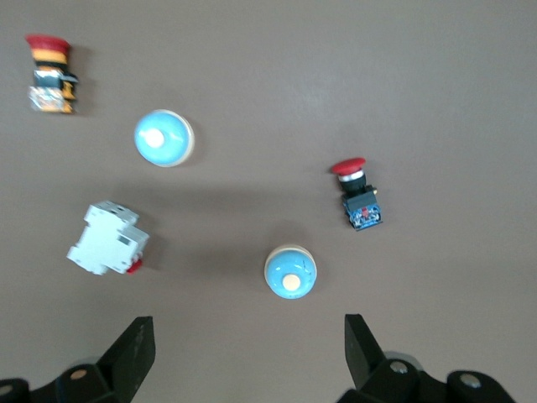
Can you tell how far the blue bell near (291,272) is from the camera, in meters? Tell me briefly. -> Relative to the camera, the blue bell near (291,272) sits at a depth of 0.372m.
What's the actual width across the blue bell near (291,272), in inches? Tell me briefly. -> The true width of the blue bell near (291,272) is 2.4in.
